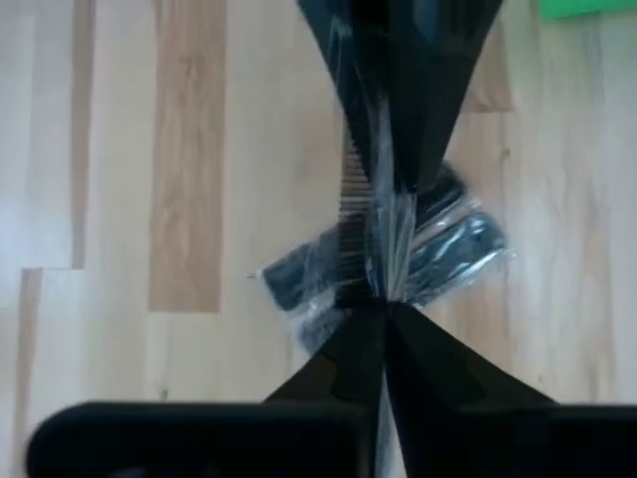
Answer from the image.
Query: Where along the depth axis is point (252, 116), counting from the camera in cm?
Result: approx. 26.5 centimetres
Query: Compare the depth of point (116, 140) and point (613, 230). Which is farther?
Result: point (116, 140)
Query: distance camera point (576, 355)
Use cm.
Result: approx. 22.2 centimetres
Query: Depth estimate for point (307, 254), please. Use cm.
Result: approx. 25.2 centimetres
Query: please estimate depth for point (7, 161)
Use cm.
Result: approx. 29.3 centimetres
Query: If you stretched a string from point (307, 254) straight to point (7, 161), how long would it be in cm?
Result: approx. 21.1 centimetres
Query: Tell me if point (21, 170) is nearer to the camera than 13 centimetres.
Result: no
